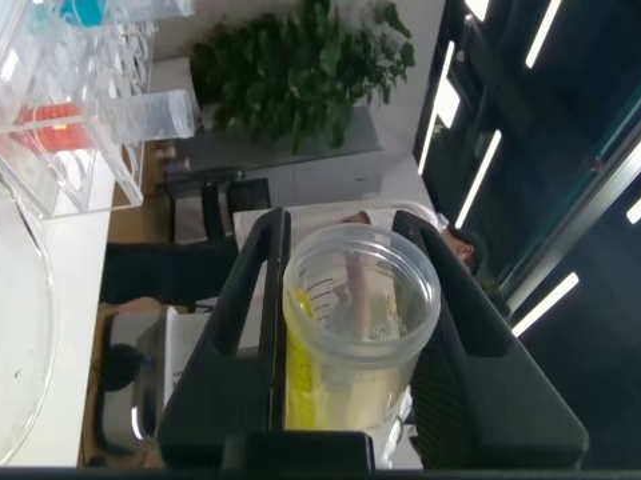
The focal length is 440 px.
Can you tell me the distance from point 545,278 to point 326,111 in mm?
2960

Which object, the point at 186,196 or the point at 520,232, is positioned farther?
the point at 520,232

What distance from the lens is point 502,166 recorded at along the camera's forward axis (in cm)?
470.6

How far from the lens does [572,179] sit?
3.88 metres

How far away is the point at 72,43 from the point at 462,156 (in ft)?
17.80

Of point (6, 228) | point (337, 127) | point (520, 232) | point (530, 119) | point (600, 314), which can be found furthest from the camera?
point (520, 232)

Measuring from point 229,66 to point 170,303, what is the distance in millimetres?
1834

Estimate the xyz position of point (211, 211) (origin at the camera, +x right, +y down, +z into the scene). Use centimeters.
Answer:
(-69.3, -18.2, 274.2)

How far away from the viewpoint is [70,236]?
0.34 meters

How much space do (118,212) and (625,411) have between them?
4384 millimetres

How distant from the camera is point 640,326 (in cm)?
356.0

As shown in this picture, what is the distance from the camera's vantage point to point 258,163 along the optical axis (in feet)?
10.90

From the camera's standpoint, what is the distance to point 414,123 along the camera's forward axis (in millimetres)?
4029

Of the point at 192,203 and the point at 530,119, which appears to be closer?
the point at 192,203

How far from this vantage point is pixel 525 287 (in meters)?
4.51

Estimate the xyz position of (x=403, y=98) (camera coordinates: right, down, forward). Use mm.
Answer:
(721, -1232, 3787)

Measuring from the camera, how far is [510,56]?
14.218 ft

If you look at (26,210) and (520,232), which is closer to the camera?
(26,210)

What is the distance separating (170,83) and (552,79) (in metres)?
3.26

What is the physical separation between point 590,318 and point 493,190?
5.440 feet

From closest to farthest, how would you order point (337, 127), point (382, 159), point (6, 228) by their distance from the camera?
1. point (6, 228)
2. point (337, 127)
3. point (382, 159)

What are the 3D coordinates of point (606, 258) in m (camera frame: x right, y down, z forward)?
(2.446, 0.155, 3.746)

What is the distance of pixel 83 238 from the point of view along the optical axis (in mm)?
368
